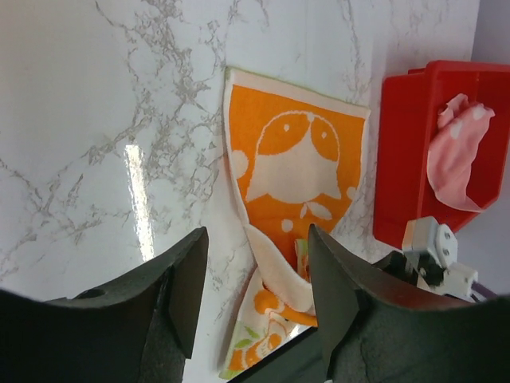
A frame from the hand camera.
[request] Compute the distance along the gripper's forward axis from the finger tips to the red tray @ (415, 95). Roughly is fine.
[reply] 282 millimeters.
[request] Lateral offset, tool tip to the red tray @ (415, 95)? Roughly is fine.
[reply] Right 210 millimeters.
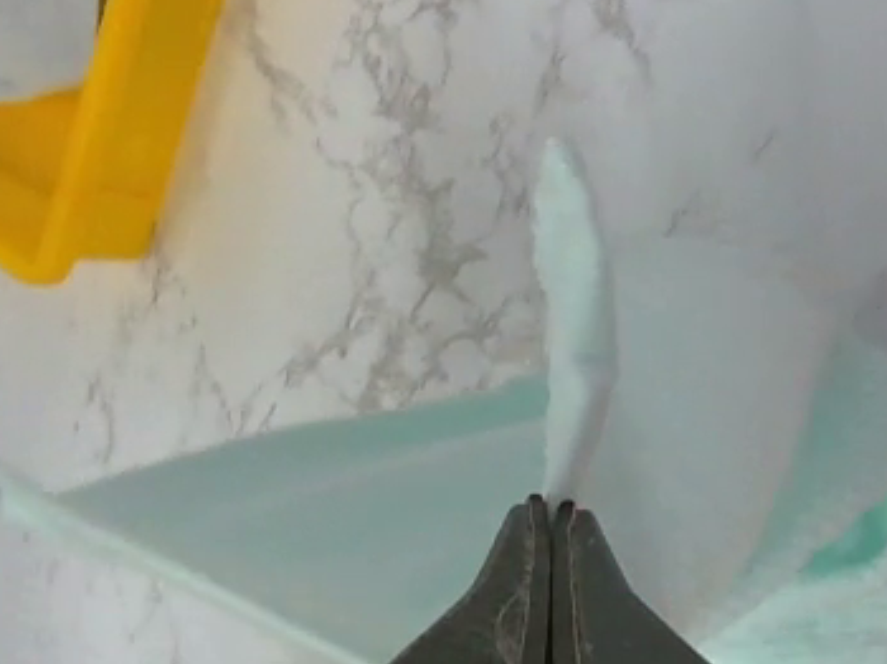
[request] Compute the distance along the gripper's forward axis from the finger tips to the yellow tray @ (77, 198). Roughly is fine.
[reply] 259 millimeters.
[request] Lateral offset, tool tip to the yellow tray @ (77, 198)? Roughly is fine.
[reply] Left 206 millimeters.
